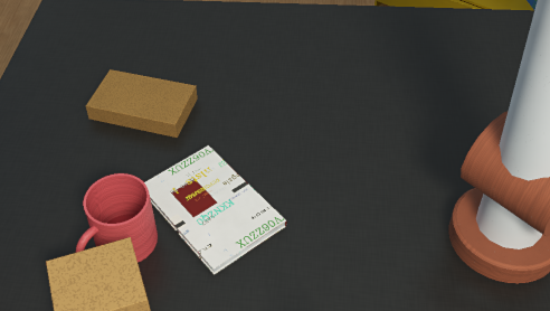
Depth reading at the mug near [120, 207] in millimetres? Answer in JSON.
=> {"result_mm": 898}
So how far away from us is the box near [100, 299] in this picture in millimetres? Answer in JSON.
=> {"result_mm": 739}
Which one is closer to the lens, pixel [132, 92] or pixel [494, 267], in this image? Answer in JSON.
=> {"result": "pixel [494, 267]"}
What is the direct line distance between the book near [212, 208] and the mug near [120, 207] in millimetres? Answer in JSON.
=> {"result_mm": 123}
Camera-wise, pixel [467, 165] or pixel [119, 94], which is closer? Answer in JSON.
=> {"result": "pixel [467, 165]"}
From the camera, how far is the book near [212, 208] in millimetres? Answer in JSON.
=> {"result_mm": 909}
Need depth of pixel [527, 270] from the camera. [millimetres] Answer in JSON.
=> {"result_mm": 831}
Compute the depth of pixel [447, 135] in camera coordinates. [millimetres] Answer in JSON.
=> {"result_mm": 1016}
